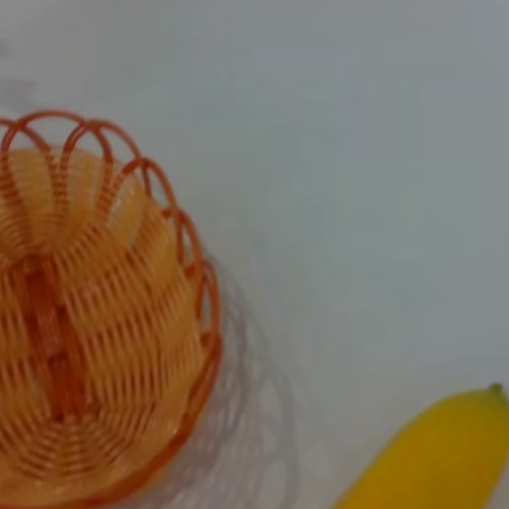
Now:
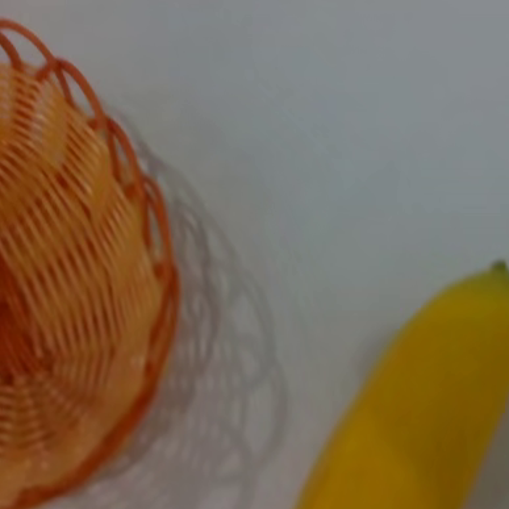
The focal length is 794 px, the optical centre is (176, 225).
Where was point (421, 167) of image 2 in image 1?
[439, 298]
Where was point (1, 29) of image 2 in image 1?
[102, 128]
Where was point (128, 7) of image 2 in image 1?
[205, 130]
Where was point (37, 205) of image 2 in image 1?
[105, 277]
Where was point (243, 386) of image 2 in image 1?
[261, 458]
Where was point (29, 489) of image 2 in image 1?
[72, 501]
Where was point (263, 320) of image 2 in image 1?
[286, 404]
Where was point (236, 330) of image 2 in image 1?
[260, 409]
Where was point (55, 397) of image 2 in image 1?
[98, 439]
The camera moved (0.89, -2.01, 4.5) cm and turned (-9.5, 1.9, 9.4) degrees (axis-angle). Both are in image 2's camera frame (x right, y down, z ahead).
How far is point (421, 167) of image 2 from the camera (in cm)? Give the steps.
Match in image 1: (439, 298)
Lens distortion: small
Corrected for the turn = (439, 298) rotated by (9.5, -1.9, -9.4) degrees = (408, 125)
Parallax in y = 125 − 167 = -42 px
Pixels from centre = 125 − 225 = -100 px
Depth = (focal length × move down − pixels from centre × move ahead) ÷ parallax = (794 × (-2.01) − (-100) × 4.5) ÷ (-42) = (-1595.94 − (-450)) ÷ (-42) = -1145.94 ÷ (-42) = 27.3 cm
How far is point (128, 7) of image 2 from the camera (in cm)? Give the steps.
Match in image 1: (205, 130)
Lens distortion: small
Corrected for the turn = (205, 130) rotated by (9.5, -1.9, -9.4) degrees = (152, -8)
Parallax in x = 152 − 128 = 24 px
Pixels from centre = 152 − 176 = -24 px
Depth = (focal length × move right − pixels from centre × move ahead) ÷ parallax = (794 × 0.89 − (-24) × 4.5) ÷ 24 = (706.66 − (-108)) ÷ 24 = 814.66 ÷ 24 = 33.9 cm
